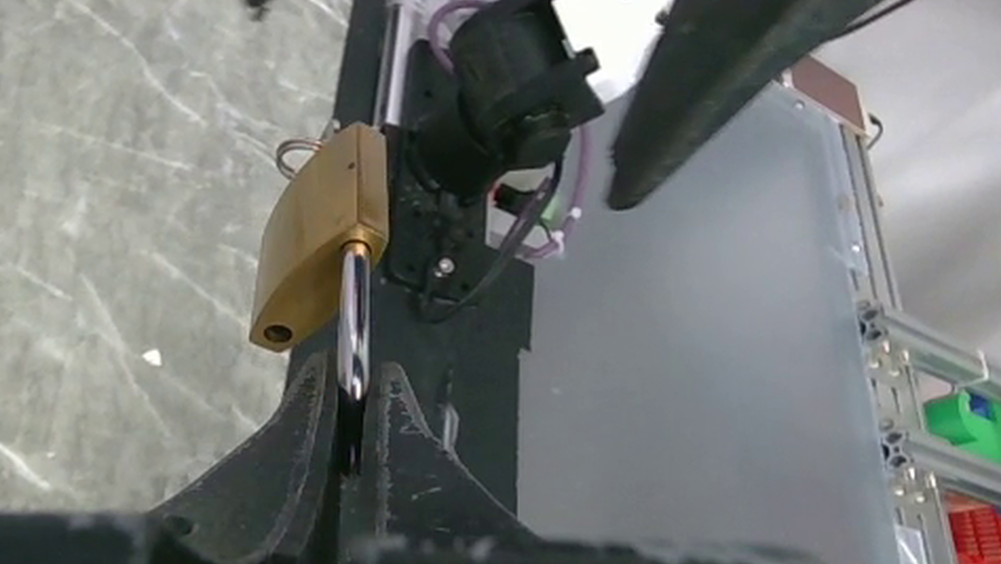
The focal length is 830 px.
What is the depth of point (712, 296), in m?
0.67
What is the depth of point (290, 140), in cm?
51.0
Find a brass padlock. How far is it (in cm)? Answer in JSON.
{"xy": [330, 208], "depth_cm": 14.8}
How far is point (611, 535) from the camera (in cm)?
52.3
